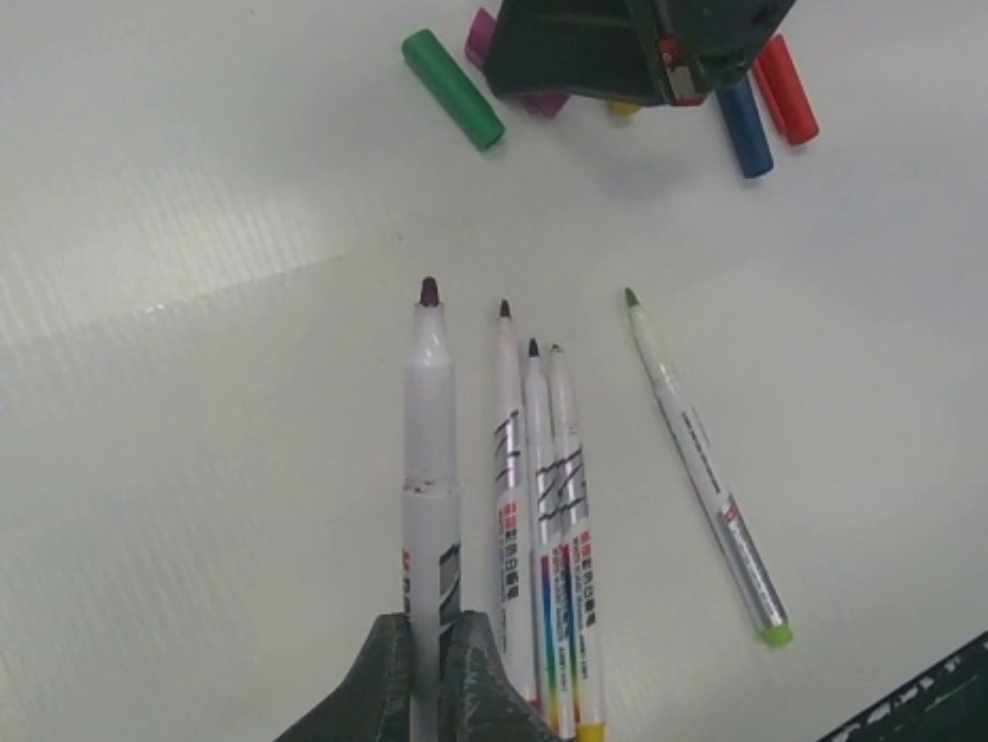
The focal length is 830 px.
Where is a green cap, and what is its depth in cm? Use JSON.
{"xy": [451, 86], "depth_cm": 26.9}
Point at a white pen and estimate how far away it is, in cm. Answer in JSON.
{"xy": [680, 415], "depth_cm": 28.5}
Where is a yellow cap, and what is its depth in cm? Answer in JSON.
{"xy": [587, 734], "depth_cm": 25.6}
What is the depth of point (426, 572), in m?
0.13
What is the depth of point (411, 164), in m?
0.27
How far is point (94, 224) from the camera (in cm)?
23.3
